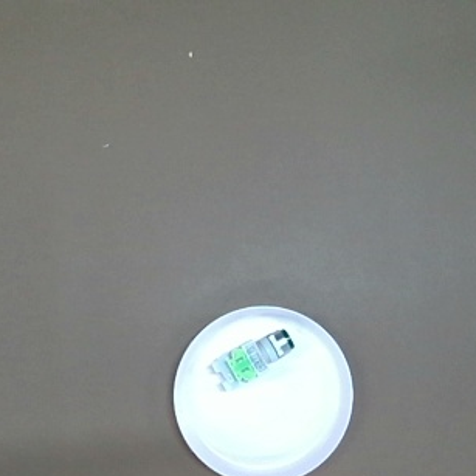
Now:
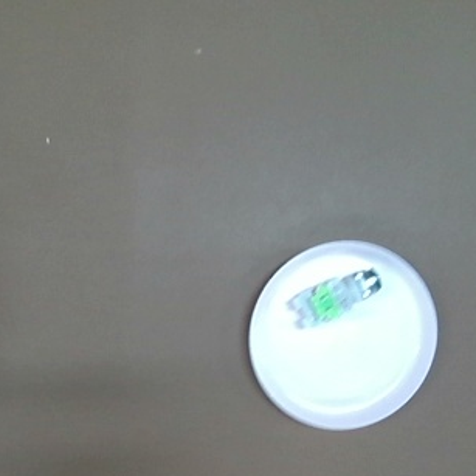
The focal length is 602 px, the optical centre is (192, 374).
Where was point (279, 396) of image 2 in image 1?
[211, 457]
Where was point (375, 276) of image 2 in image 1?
[287, 337]
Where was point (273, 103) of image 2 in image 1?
[179, 186]
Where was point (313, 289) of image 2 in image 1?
[230, 352]
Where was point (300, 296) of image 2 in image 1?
[218, 361]
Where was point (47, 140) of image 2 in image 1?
out of view
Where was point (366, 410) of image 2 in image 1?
[296, 463]
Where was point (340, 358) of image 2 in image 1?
[264, 416]
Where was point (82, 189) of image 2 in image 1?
[9, 277]
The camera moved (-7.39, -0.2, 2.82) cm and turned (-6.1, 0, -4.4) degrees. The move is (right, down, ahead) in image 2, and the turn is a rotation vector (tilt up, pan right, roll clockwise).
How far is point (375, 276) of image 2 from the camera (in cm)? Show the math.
Same point in image 1: (287, 337)
Lens distortion: small
With the camera's turn undone = (287, 337) rotated by (6.1, 0, 4.4) degrees = (293, 280)
Disparity in x = 293 - 375 = -82 px
Pixels from centre = 293 - 192 = 101 px
Depth = (focal length × move right - pixels from centre × move ahead) / disparity = (602 × (-7.39) - 101 × 2.82) / (-82) = (-4448.78 - 284.82) / (-82) = -4733.6 / (-82) = 57.7 cm
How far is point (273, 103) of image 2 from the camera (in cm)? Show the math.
Same point in image 1: (179, 186)
Lens distortion: small
With the camera's turn undone = (179, 186) rotated by (6.1, 0, 4.4) degrees = (196, 113)
Disparity in x = 196 - 273 = -77 px
Pixels from centre = 196 - 192 = 4 px
Depth = (focal length × move right - pixels from centre × move ahead) / disparity = (602 × (-7.39) - 4 × 2.82) / (-77) = (-4448.78 - 11.28) / (-77) = -4460.06 / (-77) = 57.9 cm
